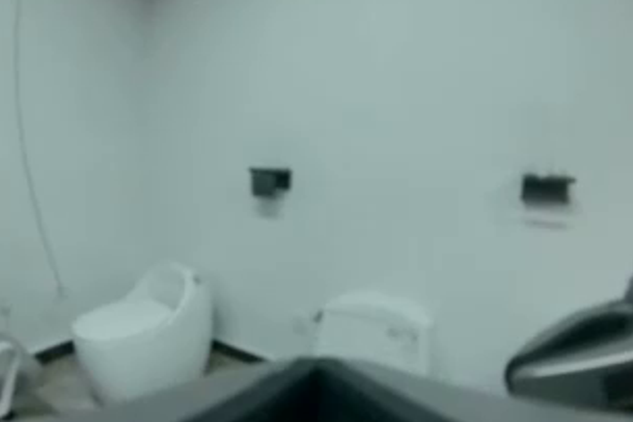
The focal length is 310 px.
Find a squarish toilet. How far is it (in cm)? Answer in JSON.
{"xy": [372, 327], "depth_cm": 98.6}
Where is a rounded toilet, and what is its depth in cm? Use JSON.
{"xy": [146, 335], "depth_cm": 113.1}
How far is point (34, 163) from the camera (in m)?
1.299
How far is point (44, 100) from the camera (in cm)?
130.6
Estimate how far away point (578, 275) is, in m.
0.934
